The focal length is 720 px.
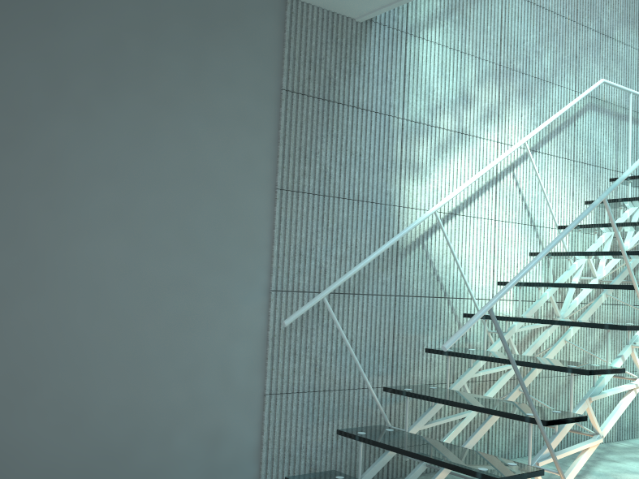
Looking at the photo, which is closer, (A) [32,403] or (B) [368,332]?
(A) [32,403]

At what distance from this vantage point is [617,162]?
4289 millimetres

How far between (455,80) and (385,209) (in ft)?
2.61

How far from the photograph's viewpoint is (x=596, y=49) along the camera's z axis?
4.18 metres

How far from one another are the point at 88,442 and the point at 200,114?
1214 millimetres

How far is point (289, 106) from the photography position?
291cm

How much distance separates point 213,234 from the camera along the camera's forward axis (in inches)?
107

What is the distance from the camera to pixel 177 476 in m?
2.61

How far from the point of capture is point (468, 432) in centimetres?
347

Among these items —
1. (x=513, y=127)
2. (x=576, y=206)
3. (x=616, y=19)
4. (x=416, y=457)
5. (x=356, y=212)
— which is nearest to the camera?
(x=416, y=457)

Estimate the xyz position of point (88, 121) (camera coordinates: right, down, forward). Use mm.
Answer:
(-775, -398, 2461)

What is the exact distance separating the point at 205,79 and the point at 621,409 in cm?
205

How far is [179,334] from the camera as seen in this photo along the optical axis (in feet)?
8.62

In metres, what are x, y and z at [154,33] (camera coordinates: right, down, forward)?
(-0.59, -0.74, 2.60)

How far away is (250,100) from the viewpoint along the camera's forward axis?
2824mm

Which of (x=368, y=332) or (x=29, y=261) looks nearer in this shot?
(x=29, y=261)

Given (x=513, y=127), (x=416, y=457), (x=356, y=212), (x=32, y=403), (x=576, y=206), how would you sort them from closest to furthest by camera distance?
(x=32, y=403)
(x=416, y=457)
(x=356, y=212)
(x=513, y=127)
(x=576, y=206)

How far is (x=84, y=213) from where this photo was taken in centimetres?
245

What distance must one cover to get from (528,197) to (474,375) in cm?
111

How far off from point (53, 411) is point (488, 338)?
6.82 feet

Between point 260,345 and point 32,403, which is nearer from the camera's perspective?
point 32,403

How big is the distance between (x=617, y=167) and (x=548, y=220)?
0.77 meters

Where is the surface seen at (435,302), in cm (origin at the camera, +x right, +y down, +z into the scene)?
(55, 30, 336)
